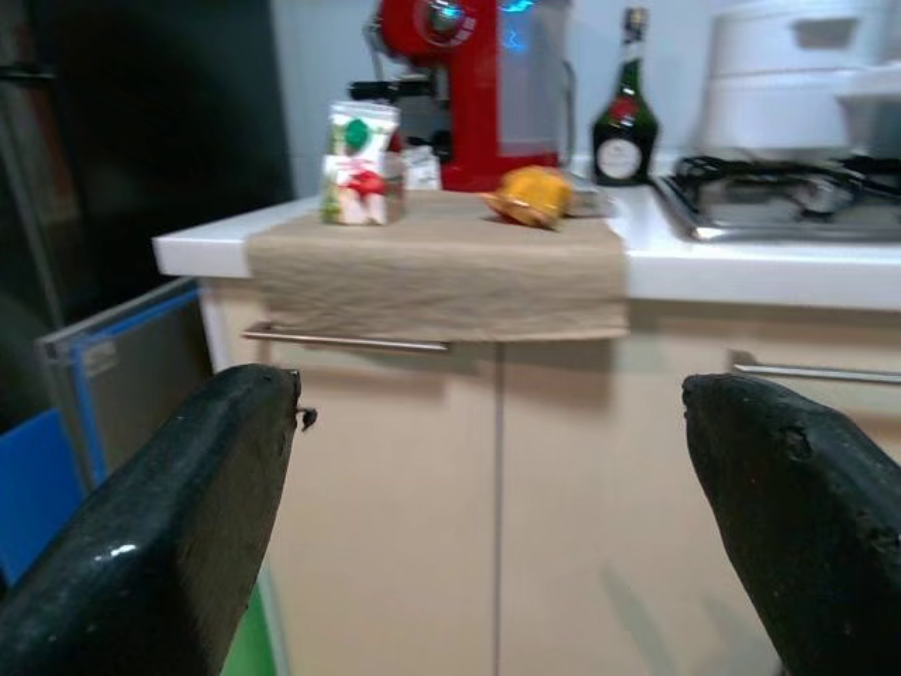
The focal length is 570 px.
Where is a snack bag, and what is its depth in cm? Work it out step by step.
Pixel: (363, 162)
Opposite edges: (324, 163), (403, 163)
Size in pixels = 403 - 324 = 79 px
True size ≈ 7.9 cm
Depth = focal length × true size / size in pixels = 570 × 7.9 / 79 = 57.0 cm
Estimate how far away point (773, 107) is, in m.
0.657
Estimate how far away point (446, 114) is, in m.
0.963
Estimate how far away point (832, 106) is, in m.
0.638
